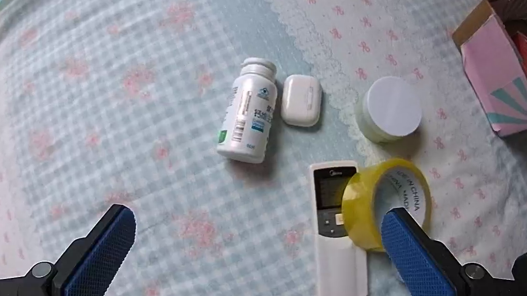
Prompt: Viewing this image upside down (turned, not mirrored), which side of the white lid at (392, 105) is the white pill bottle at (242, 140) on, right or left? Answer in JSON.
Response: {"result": "right"}

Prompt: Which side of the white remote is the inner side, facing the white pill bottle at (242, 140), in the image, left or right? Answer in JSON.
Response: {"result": "left"}

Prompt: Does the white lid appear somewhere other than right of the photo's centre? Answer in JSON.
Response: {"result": "no"}

